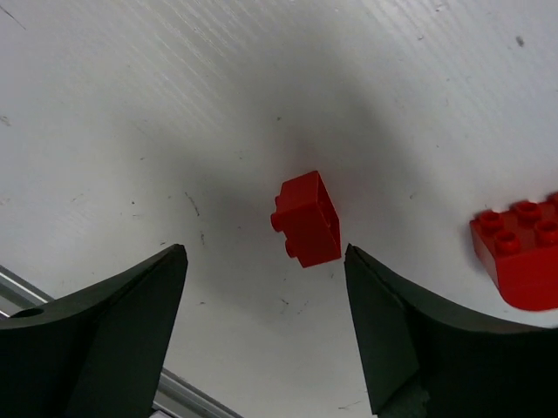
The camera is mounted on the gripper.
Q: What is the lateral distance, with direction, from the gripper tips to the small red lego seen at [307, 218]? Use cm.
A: 1.8 centimetres right
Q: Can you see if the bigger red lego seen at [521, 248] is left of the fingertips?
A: no
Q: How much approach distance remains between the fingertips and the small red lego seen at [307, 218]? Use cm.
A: 0.9 centimetres
